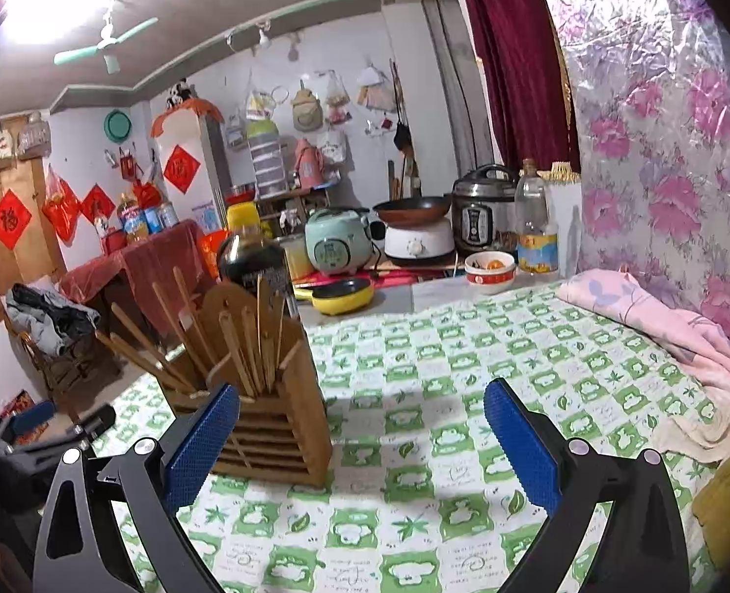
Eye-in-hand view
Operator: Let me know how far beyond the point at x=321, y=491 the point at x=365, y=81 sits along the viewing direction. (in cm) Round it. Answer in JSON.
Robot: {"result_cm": 171}
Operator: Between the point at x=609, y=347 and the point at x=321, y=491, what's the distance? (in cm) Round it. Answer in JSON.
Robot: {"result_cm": 43}
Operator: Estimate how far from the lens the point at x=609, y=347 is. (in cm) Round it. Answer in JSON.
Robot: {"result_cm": 34}
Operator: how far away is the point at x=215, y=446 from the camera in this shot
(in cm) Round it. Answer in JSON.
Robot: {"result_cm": 8}
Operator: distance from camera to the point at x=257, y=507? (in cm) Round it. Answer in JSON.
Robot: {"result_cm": 23}
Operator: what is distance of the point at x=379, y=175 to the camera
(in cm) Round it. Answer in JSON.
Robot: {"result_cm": 233}
